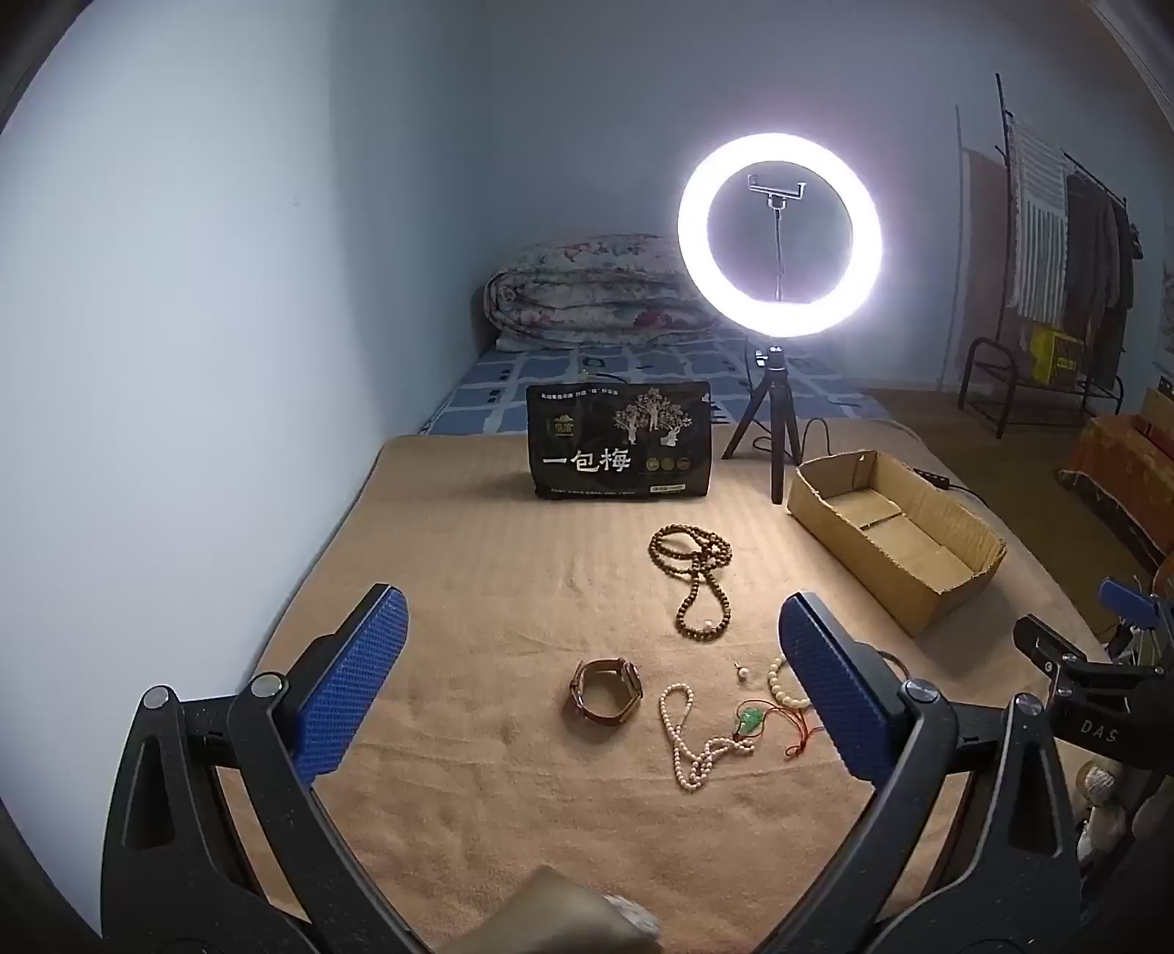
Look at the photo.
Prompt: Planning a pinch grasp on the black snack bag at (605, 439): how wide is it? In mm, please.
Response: roughly 148 mm

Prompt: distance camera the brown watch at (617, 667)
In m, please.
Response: The brown watch at (617, 667) sits about 0.354 m away.

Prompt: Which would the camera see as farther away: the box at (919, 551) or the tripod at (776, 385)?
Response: The more distant is the tripod.

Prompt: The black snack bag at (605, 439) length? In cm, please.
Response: Looks like 23.5 cm.

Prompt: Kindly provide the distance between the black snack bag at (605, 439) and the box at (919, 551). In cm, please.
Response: Straight line: 43.5 cm.

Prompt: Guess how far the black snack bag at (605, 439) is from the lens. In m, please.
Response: About 0.581 m.

